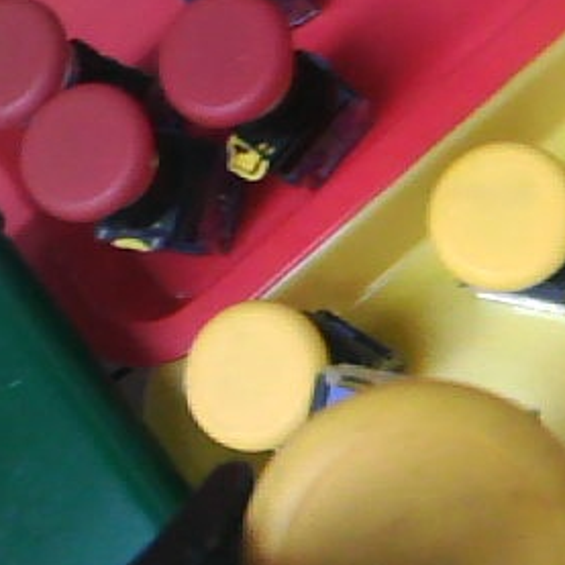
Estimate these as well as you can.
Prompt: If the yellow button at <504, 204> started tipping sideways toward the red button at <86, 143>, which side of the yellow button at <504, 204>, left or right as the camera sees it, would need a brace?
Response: Left.

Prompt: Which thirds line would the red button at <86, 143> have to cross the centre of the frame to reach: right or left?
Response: Right.

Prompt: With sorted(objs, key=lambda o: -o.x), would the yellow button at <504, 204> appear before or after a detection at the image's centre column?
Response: Before.

